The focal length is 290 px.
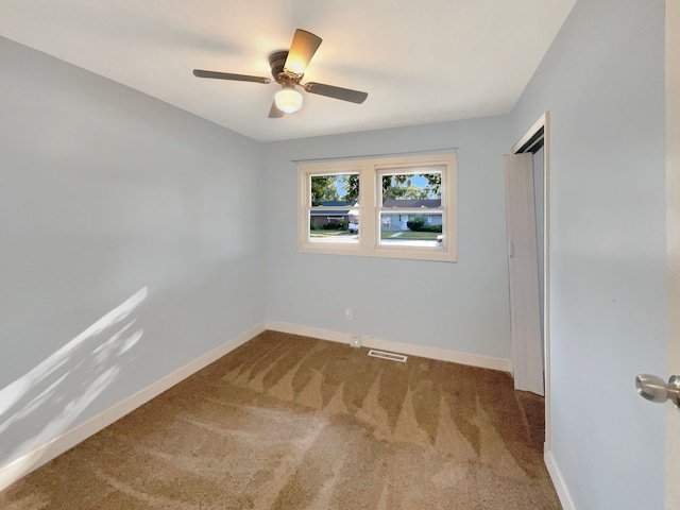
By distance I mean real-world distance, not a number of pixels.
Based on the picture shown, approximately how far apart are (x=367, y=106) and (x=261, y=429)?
2.70 m

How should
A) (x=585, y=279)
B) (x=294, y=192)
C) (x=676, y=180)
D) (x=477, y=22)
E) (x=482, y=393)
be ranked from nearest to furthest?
(x=676, y=180)
(x=585, y=279)
(x=477, y=22)
(x=482, y=393)
(x=294, y=192)

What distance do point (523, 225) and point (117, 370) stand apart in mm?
3437

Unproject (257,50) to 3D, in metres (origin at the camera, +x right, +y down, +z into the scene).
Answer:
(-0.49, -1.21, 1.70)

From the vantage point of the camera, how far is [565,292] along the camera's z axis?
1.47 meters

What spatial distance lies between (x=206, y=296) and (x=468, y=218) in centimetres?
276

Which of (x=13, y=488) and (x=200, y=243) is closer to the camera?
(x=13, y=488)

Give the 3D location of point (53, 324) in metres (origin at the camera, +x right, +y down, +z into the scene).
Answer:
(-1.79, 0.43, 1.80)

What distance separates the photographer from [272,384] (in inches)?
102

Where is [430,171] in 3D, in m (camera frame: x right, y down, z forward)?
(0.97, -0.89, 3.07)

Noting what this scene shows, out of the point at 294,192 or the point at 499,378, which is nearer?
the point at 499,378

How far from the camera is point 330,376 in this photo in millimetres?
2729

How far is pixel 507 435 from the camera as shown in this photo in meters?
1.97

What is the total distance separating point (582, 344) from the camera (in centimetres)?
129

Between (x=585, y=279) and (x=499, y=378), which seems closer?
(x=585, y=279)

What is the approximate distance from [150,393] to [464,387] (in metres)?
2.67

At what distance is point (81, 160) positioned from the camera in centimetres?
189

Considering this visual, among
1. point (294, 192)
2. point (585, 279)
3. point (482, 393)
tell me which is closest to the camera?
point (585, 279)

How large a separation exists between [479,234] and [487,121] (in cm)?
108

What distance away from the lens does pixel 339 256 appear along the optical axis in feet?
11.3

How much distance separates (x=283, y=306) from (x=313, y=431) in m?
1.90

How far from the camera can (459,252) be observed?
9.61ft

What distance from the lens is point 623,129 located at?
3.19 feet
